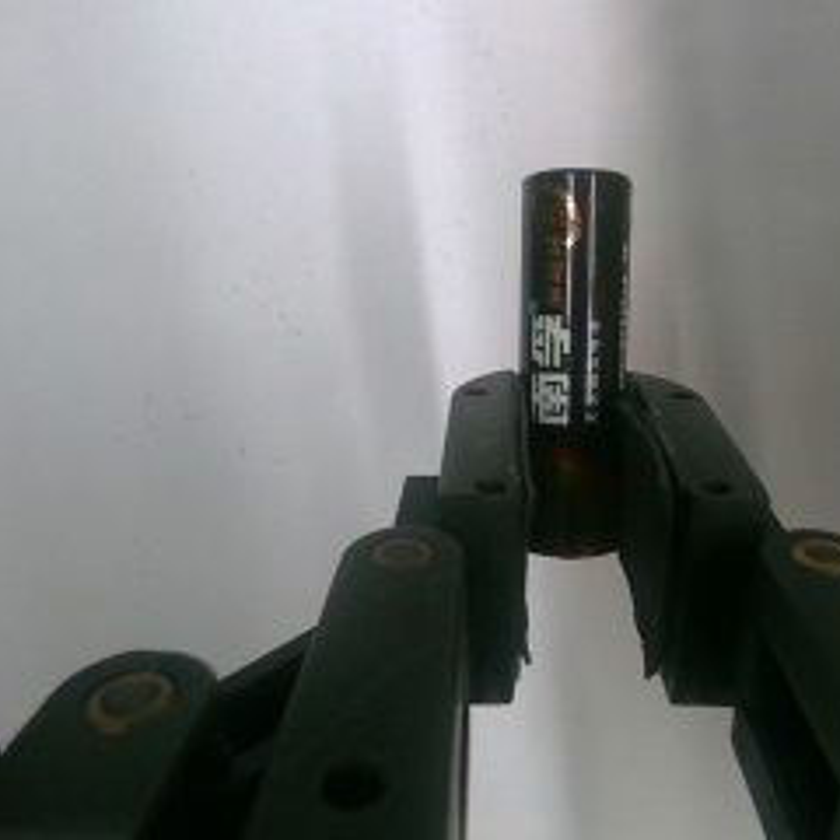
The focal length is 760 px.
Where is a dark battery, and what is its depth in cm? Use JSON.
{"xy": [575, 201], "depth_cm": 8.1}
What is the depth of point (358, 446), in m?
0.168
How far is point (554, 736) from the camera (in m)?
0.182
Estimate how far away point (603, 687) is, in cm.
18.1
